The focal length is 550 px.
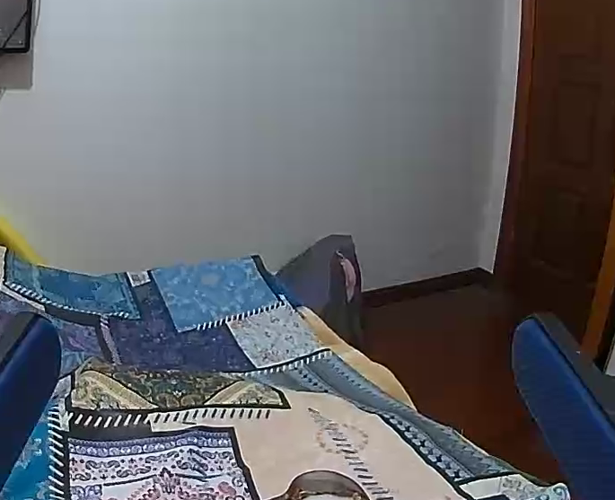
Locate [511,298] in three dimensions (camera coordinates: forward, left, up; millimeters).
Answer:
(2300, -886, -231)

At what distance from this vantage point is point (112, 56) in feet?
4.67

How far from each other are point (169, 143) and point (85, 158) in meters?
0.26

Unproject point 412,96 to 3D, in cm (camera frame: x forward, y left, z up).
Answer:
(197.3, -39.5, 56.3)

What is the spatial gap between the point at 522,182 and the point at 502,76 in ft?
1.51

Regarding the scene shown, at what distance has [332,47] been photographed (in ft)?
5.74

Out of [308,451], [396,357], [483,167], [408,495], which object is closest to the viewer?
[408,495]

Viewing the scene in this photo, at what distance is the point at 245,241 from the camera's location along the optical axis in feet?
5.98

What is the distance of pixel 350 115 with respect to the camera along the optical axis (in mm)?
1867

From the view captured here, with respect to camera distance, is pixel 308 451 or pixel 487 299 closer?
pixel 308 451

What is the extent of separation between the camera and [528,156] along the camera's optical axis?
84.19 inches

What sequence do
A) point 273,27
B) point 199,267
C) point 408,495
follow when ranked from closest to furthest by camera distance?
point 408,495
point 199,267
point 273,27

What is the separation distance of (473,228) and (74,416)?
2.12 metres

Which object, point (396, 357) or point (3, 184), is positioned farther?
point (396, 357)

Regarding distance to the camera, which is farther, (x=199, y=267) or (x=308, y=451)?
(x=199, y=267)

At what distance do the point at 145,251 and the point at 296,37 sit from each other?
0.83 metres

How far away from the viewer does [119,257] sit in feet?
5.34

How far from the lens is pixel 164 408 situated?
544 millimetres

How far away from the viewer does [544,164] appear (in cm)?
206.2

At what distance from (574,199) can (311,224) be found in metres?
1.01

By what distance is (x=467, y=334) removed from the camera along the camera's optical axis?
2059mm

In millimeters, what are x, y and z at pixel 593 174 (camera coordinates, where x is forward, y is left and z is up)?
(1848, -1068, 246)

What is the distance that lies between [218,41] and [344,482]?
55.63 inches
